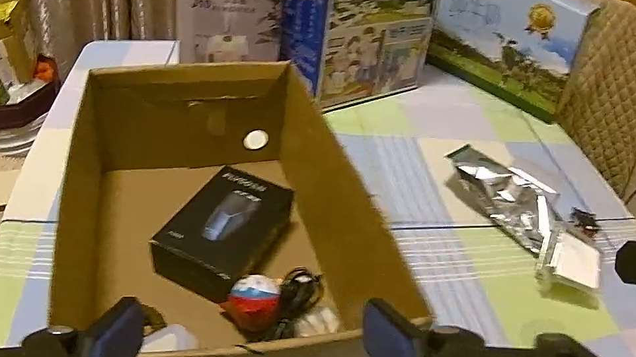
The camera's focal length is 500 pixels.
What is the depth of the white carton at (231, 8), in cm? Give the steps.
Physical size ≈ 13.3 cm
Opposite edges: (176, 7), (280, 10)
Size in pixels = sqrt((280 - 176)^2 + (10 - 7)^2) = 104 px
Depth = focal length * physical size / size in pixels = 500 * 13.3 / 104 = 63.9 cm
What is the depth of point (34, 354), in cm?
8.7
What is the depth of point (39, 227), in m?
0.473
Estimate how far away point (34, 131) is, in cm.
114.9
